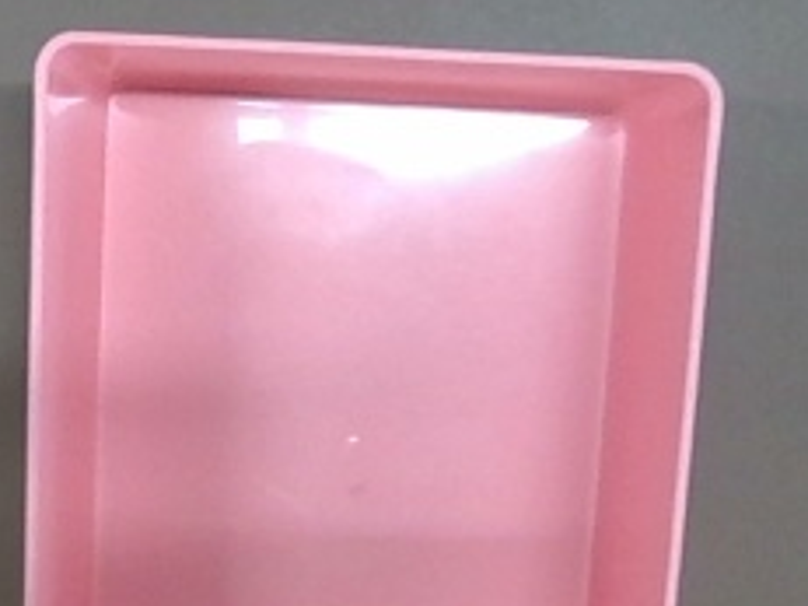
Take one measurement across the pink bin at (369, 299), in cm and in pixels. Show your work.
Actual size ≈ 24.5 cm
Edge pixels: (28, 458), (685, 490)
Apparent size = sqrt((685 - 28)^2 + (490 - 458)^2) = 658 px
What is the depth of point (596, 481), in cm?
59.3
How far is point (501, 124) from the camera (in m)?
0.57
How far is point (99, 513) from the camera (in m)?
0.60
